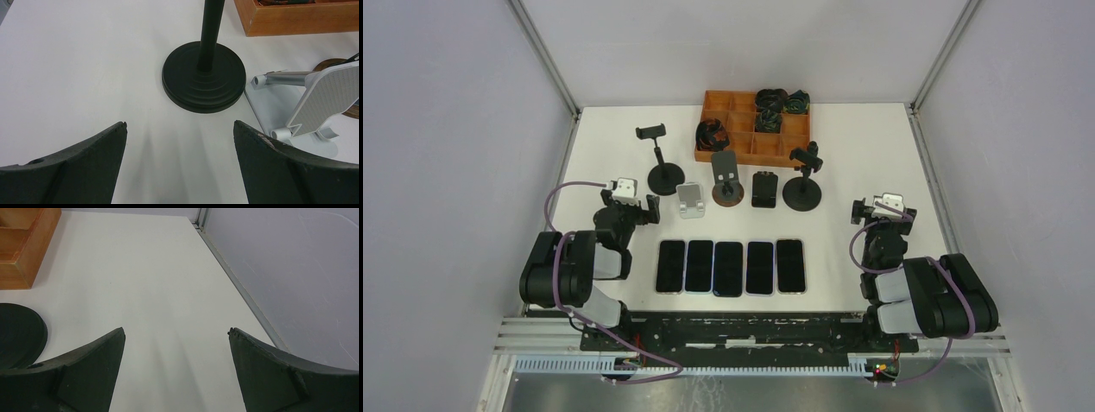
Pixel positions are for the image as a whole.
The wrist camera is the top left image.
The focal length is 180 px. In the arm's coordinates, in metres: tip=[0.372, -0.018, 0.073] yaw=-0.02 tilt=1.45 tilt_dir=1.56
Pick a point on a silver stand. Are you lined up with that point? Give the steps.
Silver stand: pixel (304, 102)
Where the gripper would land if lowered vertically: (182, 149)
Error right in the image ≈ 0.101 m
Error up in the image ≈ 0.013 m
Image right, in the arm's axes = (cos(yaw), sin(yaw)) = (cos(-0.02), sin(-0.02)) = (1.000, -0.020)
Image up, in the arm's axes = (-sin(yaw), cos(yaw)) = (0.020, 1.000)
Move = error right × image right + error up × image up = 0.101 × (1.000, -0.020) + 0.013 × (0.020, 1.000) = (0.101, 0.011) m
Target = tip + move = (0.372, -0.018) + (0.101, 0.011) = (0.473, -0.007) m
Length of the move = √(0.101² + 0.011²) = 0.102 m
Lined up (within 0.02 m)? 0.102 ≥ 0.02, so no
